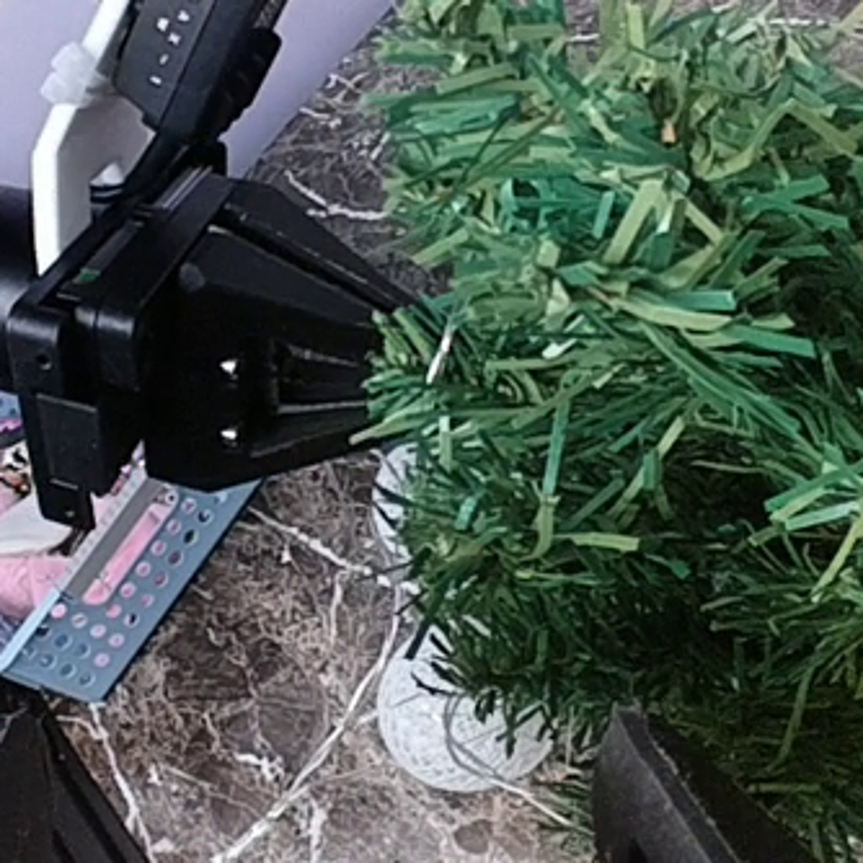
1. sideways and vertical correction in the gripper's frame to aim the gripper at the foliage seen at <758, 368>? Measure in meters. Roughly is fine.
Move the gripper 0.05 meters right and 0.04 meters up.
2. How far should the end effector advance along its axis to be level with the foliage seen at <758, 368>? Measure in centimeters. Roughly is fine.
Around 2 centimeters to go.
